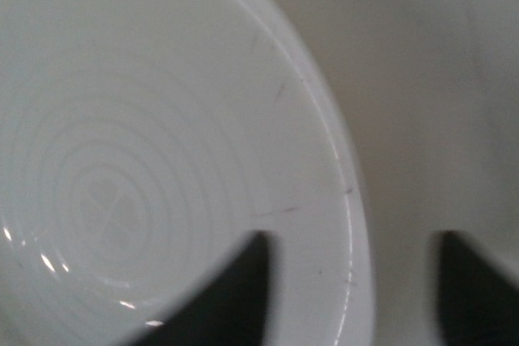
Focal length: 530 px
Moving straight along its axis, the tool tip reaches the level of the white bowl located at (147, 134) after 0.043 metres.
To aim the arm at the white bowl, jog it 0.057 metres left and 0.019 metres up.
